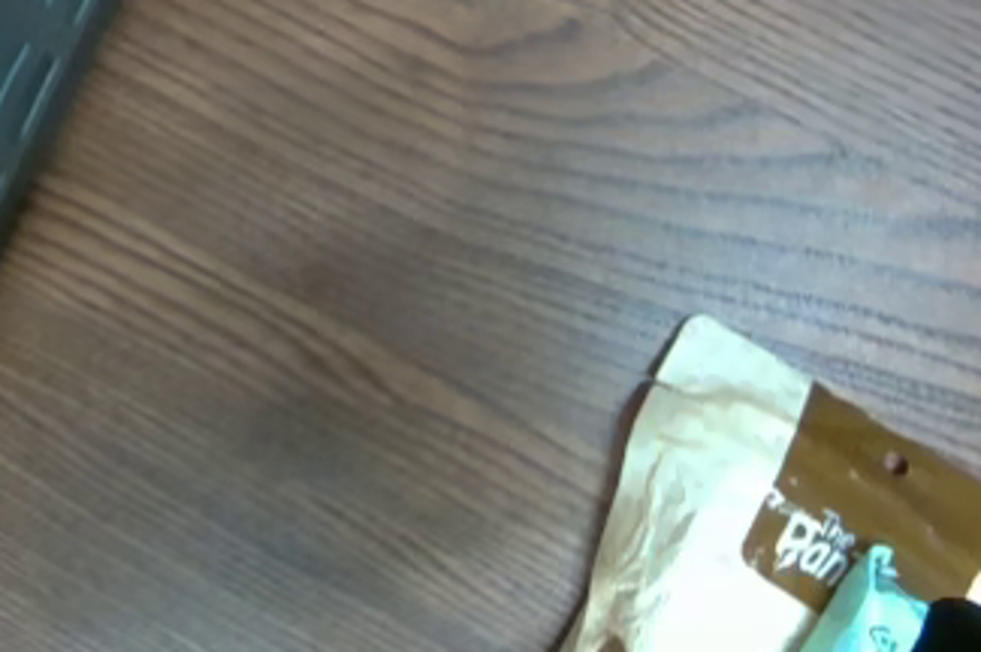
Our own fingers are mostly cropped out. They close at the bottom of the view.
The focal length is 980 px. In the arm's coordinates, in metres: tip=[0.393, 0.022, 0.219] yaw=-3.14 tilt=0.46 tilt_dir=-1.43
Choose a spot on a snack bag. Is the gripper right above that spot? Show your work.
Snack bag: at (771, 481)
Where the gripper would land: (461, 406)
Gap right in the image ≈ 0.098 m
Gap up in the image ≈ -0.021 m
Image right, in the arm's axes = (cos(yaw), sin(yaw)) = (cos(-3.14), sin(-3.14)) = (-1.000, -0.002)
Image up, in the arm's axes = (-sin(yaw), cos(yaw)) = (0.002, -1.000)
Move = gap right · image right + gap up · image up = 0.098 · (-1.000, -0.002) + (-0.021) · (0.002, -1.000) = (-0.098, 0.021) m
New position = tip + move = (0.393, 0.022) + (-0.098, 0.021) = (0.295, 0.043) m
Distance to move = √((-0.098)² + 0.021²) = 0.100 m
Lined up (within 0.02 m)? 0.100 ≥ 0.02, so no
